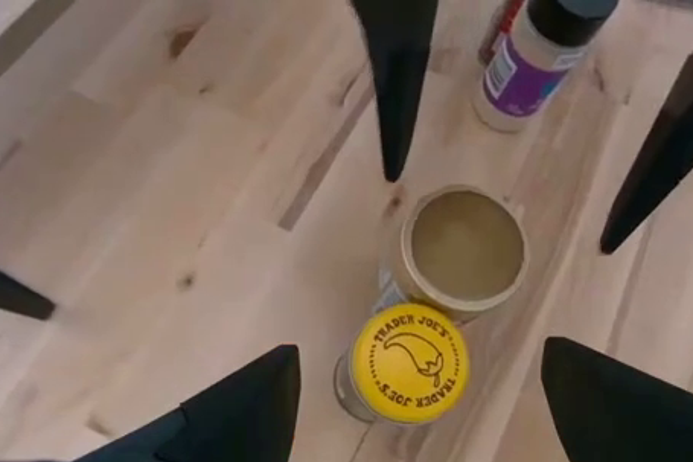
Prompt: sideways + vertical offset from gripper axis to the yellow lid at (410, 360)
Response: right 0.2 in, then down 1.7 in

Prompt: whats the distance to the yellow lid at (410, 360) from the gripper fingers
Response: 3.6 in

